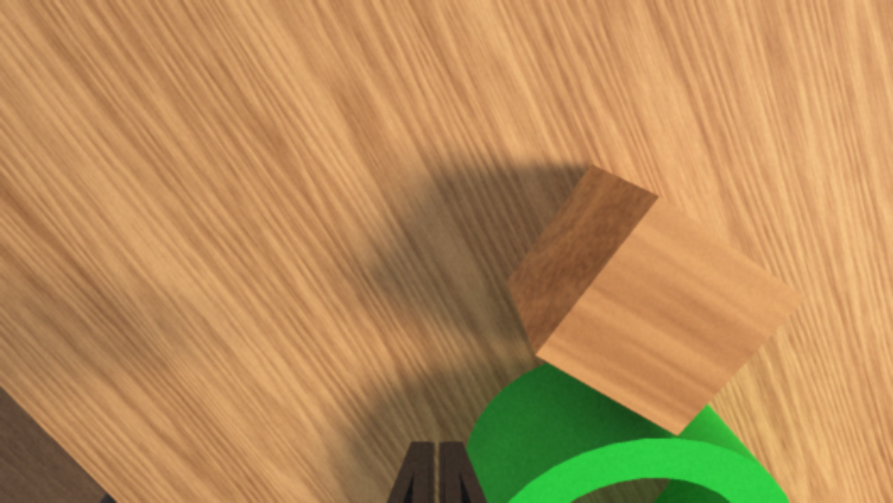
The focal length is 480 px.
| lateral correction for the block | 5 cm right |
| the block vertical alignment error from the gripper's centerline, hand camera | 3 cm up |
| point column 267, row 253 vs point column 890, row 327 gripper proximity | Point column 267, row 253 |
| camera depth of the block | 12 cm |
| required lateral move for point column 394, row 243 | Left |
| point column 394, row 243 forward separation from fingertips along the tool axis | 7 cm |
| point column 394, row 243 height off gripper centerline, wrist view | 3 cm up |
